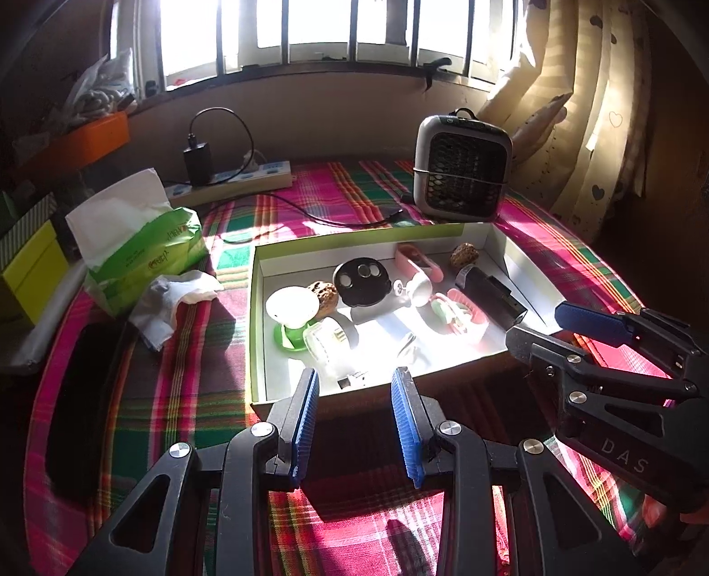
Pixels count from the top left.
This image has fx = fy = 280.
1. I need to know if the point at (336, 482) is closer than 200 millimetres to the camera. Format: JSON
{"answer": true}
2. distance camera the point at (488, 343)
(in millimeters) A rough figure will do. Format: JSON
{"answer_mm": 195}
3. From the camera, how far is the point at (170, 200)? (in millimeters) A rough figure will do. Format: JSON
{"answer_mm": 368}
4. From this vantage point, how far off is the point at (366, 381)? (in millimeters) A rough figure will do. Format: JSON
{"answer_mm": 172}
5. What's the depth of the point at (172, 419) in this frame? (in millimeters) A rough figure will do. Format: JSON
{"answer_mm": 144}
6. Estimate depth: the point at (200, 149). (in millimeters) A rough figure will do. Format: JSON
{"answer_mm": 355}
